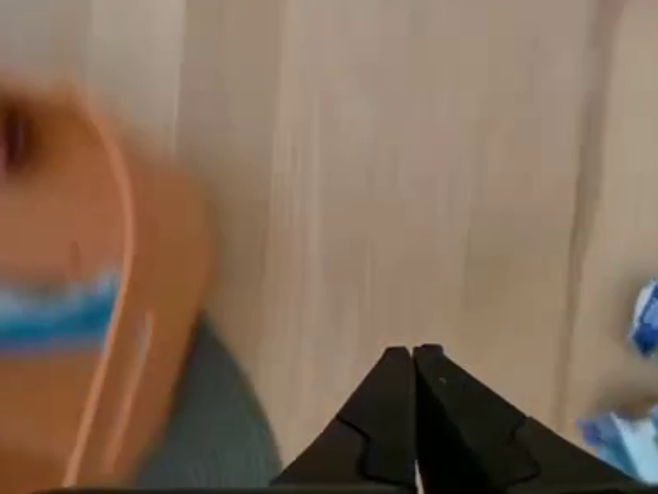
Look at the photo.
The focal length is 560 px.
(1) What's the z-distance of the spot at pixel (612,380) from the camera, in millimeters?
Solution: Its depth is about 265 millimeters.
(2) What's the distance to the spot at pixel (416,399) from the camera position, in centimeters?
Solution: About 8.2 centimeters from the camera.
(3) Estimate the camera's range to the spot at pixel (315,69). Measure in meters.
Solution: That's 0.271 meters.
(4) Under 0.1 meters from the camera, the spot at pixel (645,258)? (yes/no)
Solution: No.
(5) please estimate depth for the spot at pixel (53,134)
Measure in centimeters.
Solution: It's roughly 27.7 centimeters from the lens.
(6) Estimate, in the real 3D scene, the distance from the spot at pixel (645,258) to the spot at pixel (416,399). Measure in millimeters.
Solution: ~226 millimeters
